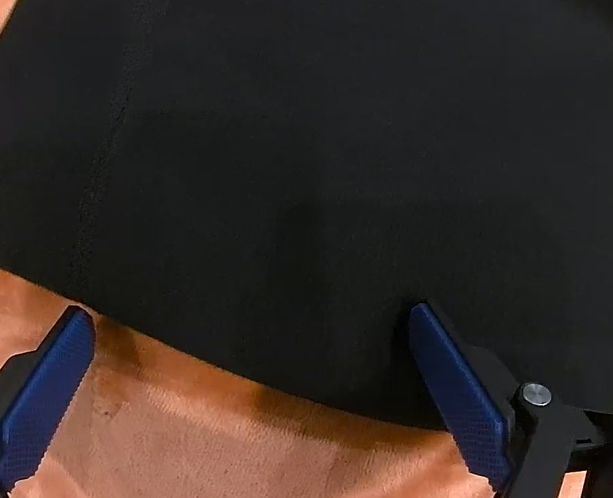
Input: what depth is the orange blanket near (183, 473) at
Measure in inches. Answer in JSON.
Output: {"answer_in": 4.5}
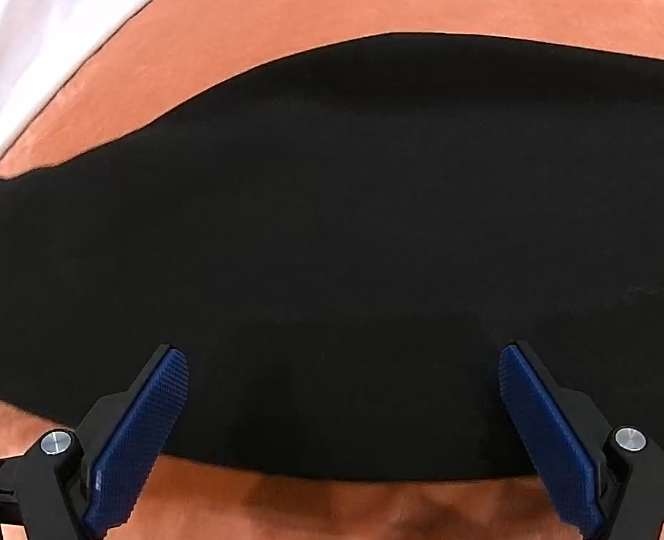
Input: what depth is the white sheet near (7, 36) at
Measure in inches. Answer in JSON.
Output: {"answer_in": 17.2}
